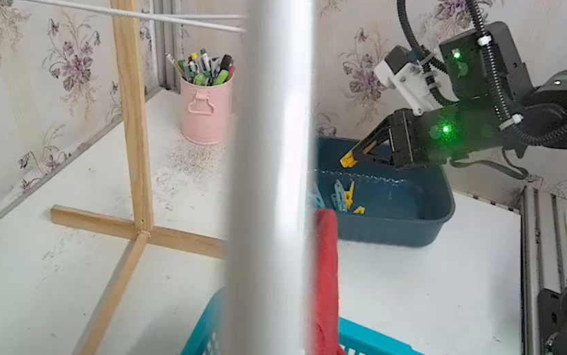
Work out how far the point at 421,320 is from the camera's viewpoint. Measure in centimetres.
Its depth is about 62 centimetres.
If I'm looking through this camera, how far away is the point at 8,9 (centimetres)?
It's 61 centimetres away.
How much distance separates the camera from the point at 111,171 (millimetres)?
Somewhere near 752 millimetres.
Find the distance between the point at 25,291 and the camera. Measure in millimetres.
Depth: 588 millimetres.
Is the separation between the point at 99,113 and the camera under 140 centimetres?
Yes.
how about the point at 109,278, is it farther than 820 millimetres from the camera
No.
